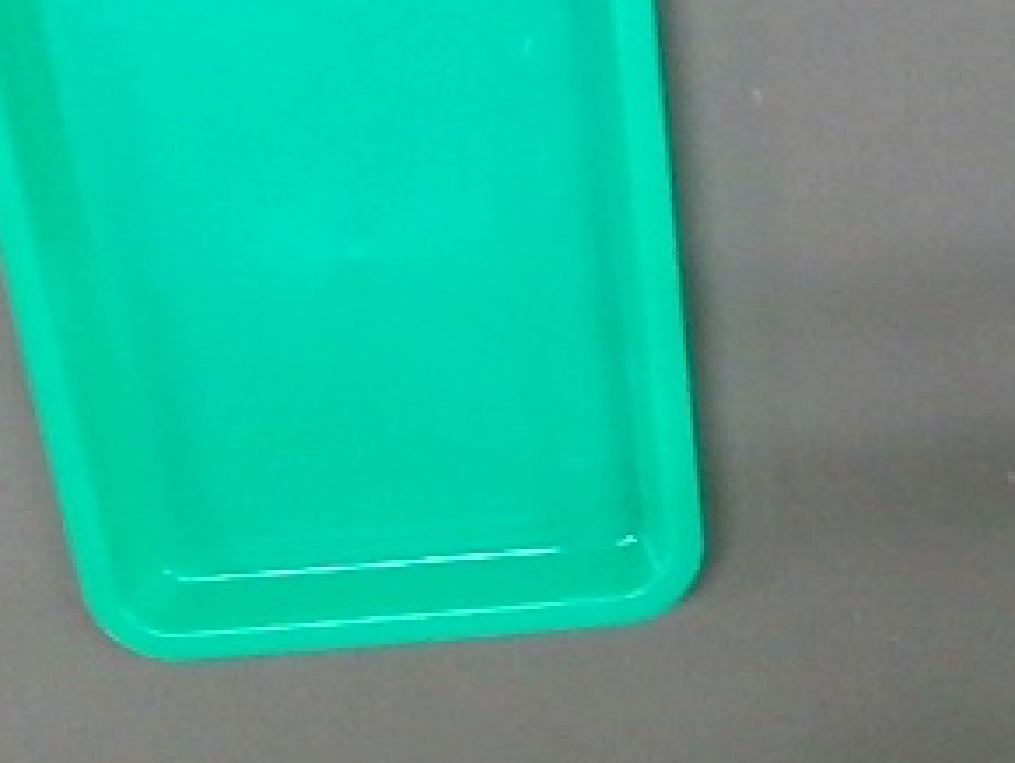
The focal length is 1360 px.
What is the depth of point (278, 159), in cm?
54.5
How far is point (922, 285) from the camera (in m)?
0.559
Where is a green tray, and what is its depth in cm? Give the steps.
Position in the image: (309, 75)
Opposite edges: (4, 266), (669, 194)
Size in pixels = √((669 - 4)² + (266 - 194)²) = 669 px
Real size ≈ 26.2 cm
Depth = focal length × real size / size in pixels = 1360 × 26.2 / 669 = 53.3 cm
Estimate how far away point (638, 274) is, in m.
0.528
